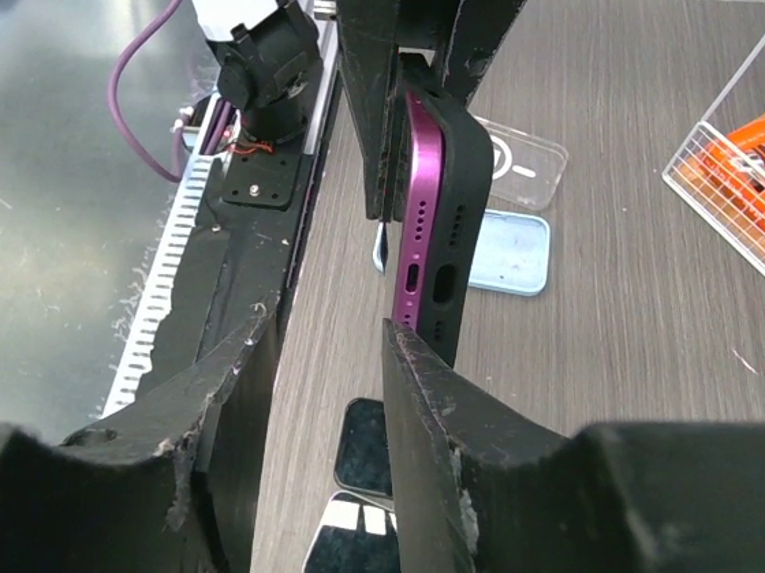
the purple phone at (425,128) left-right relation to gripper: Right
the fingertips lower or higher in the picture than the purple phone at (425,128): Lower
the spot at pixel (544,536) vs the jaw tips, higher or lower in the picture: Lower
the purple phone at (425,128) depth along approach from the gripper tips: 3.8 centimeters
